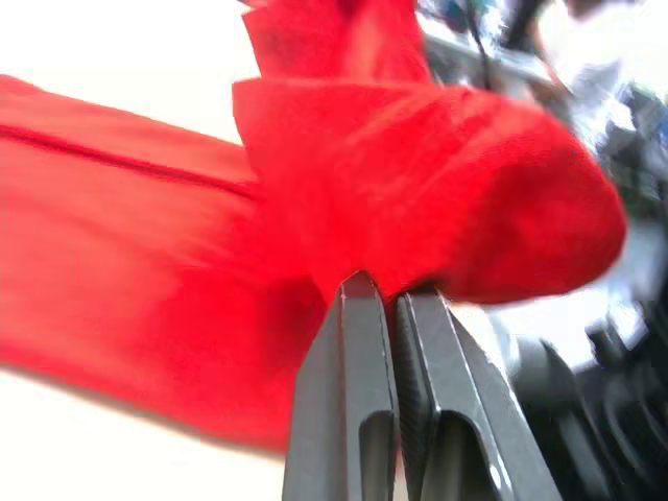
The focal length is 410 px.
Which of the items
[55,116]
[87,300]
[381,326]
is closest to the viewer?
[381,326]

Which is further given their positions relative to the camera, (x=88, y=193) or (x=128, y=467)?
(x=88, y=193)

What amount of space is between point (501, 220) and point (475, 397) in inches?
1.48

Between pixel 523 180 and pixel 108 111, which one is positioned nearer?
pixel 523 180

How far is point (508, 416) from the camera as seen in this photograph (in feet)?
0.192

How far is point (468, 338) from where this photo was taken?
2.73 inches

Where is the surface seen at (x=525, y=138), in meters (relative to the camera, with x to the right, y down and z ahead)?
(0.037, -0.021, 0.078)

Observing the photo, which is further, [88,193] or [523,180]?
[88,193]

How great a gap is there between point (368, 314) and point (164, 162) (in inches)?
8.53

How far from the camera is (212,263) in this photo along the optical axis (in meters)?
0.202

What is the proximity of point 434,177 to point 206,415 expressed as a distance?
0.385 feet

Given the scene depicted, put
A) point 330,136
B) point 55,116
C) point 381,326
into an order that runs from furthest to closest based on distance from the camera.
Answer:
point 55,116 > point 330,136 > point 381,326

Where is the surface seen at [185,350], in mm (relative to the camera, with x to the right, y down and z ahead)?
(-59, 40, 163)

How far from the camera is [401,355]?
0.235ft

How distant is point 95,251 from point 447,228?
0.168 metres

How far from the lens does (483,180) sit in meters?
0.078

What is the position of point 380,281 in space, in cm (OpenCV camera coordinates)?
(0.9, 0.6, 8.2)

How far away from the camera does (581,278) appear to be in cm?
8.9

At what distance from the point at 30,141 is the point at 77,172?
0.038m

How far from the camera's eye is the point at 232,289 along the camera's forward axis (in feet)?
0.638

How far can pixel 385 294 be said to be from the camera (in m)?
0.080

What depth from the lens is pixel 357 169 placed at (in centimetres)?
10.5

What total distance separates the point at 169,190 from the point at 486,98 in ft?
0.620
